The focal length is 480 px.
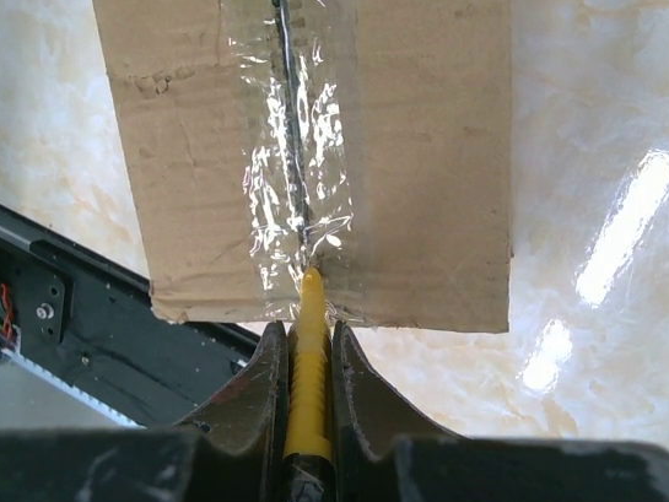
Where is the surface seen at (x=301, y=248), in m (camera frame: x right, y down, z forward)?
(-0.014, -0.001, 0.202)

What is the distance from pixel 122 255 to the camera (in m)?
0.371

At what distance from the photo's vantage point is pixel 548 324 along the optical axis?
282 millimetres

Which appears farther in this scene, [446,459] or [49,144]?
[49,144]

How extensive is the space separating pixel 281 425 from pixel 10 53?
392mm

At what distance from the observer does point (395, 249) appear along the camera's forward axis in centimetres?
19.2

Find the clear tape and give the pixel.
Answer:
[292,154]

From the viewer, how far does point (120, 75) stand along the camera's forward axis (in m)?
0.210

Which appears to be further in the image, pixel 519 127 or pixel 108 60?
pixel 519 127

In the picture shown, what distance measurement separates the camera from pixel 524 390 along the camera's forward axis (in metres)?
0.297

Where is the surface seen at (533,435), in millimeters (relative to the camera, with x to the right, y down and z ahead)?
(127, 117, 302)

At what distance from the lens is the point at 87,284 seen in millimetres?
388

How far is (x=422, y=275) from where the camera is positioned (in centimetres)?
19.2

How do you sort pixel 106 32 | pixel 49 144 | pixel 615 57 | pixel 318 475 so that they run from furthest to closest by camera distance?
1. pixel 49 144
2. pixel 615 57
3. pixel 106 32
4. pixel 318 475

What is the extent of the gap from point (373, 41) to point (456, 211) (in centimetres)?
6.9

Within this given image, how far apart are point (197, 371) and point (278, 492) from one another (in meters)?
0.310

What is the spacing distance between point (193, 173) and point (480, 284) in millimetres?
130

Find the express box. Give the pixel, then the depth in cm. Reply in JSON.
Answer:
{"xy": [415, 117], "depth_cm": 17.6}

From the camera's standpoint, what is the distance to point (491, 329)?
187 millimetres
